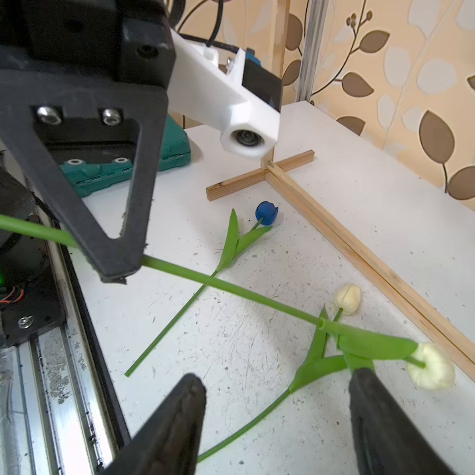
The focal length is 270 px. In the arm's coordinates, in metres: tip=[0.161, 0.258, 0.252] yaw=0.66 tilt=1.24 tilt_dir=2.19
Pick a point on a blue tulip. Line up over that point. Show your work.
Blue tulip: at (266, 210)
Going straight down, the gripper lands at: (249, 470)
Offset right in the image ≈ 0.007 m
Offset up in the image ≈ 0.337 m
Image right, in the arm's axes = (cos(yaw), sin(yaw)) = (cos(0.66), sin(0.66)) = (0.790, 0.613)
Image up, in the arm's axes = (-sin(yaw), cos(yaw)) = (-0.613, 0.790)
Move = offset right × image right + offset up × image up = 0.007 × (0.790, 0.613) + 0.337 × (-0.613, 0.790) = (-0.201, 0.271) m
New position = tip + move = (0.161, 0.258) + (-0.201, 0.271) = (-0.040, 0.529) m
Distance to move = √((-0.201)² + 0.271²) = 0.337 m
Lined up before moving (within 0.02 m)? 0.337 ≥ 0.02, so no
